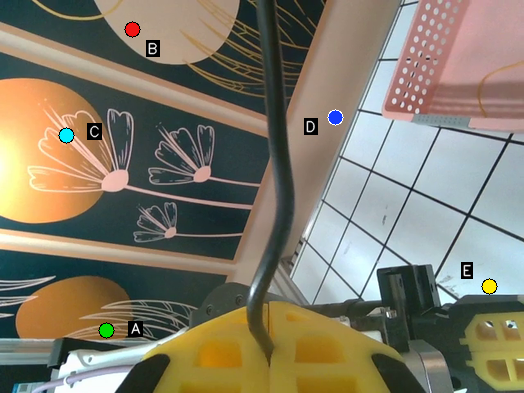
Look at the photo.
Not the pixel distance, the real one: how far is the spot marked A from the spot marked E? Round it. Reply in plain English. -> Just about 77 cm.
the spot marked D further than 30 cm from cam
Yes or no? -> yes
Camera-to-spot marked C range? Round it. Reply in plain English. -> I'd say 58 cm.
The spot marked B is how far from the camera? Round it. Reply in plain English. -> Looks like 55 cm.
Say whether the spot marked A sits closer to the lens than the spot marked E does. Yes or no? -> no
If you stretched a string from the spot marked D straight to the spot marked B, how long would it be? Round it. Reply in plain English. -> Approximately 44 cm.
